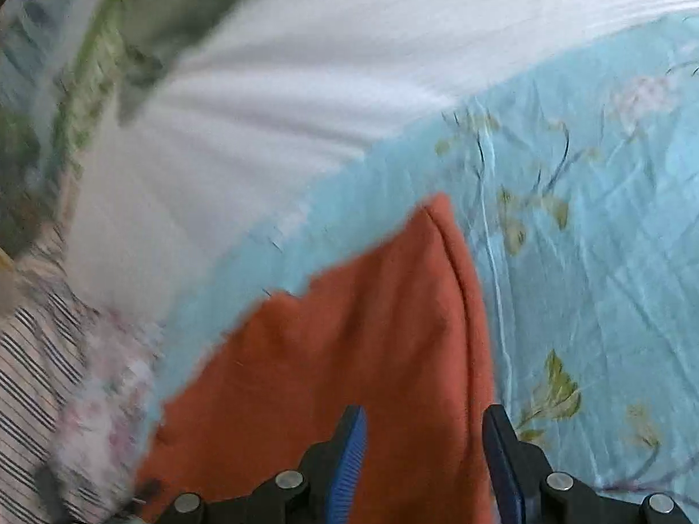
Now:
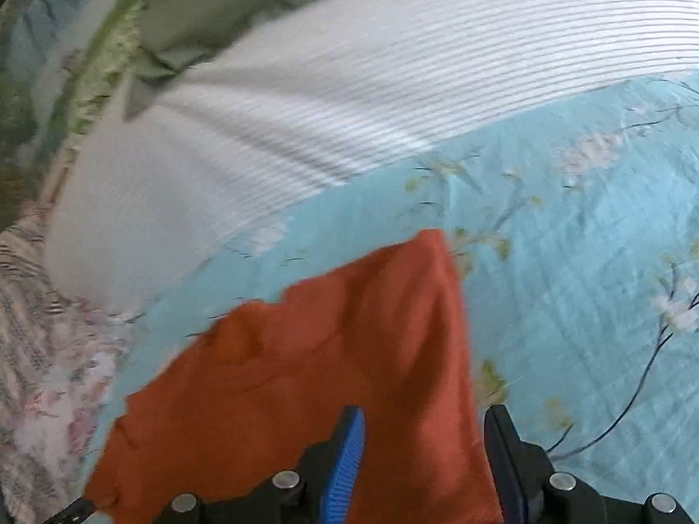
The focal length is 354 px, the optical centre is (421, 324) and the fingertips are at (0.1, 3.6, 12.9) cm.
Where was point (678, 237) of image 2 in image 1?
out of view
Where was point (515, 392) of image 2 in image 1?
[591, 397]
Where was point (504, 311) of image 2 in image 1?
[570, 292]
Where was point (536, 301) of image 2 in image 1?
[609, 279]
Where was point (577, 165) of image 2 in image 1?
[632, 110]
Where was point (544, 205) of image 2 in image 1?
[604, 158]
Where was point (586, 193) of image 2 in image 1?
[650, 141]
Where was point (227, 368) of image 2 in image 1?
[256, 368]
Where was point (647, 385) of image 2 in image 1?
out of view
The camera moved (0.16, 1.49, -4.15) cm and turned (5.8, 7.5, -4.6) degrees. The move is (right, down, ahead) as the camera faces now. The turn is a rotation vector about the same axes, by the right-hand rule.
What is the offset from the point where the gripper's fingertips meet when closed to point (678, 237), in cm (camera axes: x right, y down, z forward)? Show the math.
In image 1: out of view, so can't triangulate
Depth by eye ≈ 17.9 cm
Right of the camera ≈ 16.6 cm
Down from the camera ≈ -5.6 cm
Offset = (right, down, depth) - fingertips = (16.6, -5.6, 17.9) - (0.1, 3.6, 12.9) = (16.5, -9.2, 5.0) cm
If I closed now, would that point be between the fingertips? no
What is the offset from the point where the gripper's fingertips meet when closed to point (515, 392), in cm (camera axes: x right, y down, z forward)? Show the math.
In image 1: (591, 397)
Lens distortion: too large to triangulate
Depth by eye ≈ 18.1 cm
Right of the camera ≈ 5.0 cm
Down from the camera ≈ 3.6 cm
Offset = (right, down, depth) - fingertips = (5.0, 3.6, 18.1) - (0.1, 3.6, 12.9) = (4.9, 0.0, 5.2) cm
If I closed now, would that point be between the fingertips? no
